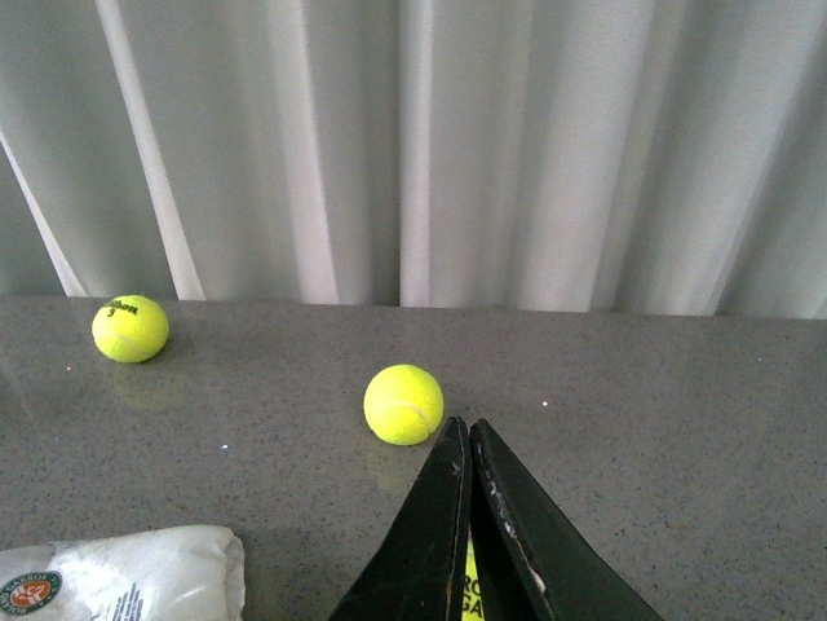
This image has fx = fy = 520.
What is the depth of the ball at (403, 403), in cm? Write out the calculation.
Actual size ≈ 6.7 cm
Edge pixels: (403, 365), (403, 445)
Size in pixels = 445 − 365 = 80 px
Depth = focal length × actual size ÷ size in pixels = 520 × 6.7 ÷ 80 = 43.5 cm
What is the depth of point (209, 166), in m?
0.571
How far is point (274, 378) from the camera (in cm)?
52.9
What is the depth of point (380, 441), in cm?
45.3
